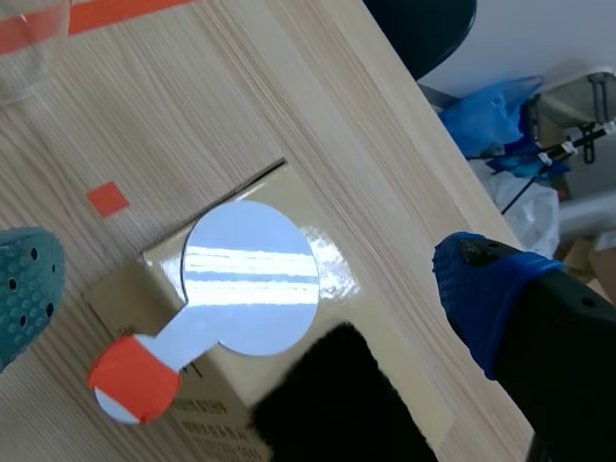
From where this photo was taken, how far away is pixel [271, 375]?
~19.4 cm.
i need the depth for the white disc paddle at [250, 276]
~20.1 cm.
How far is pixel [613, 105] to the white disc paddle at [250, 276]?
~204.2 cm.
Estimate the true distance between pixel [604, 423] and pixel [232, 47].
~37.3 cm.
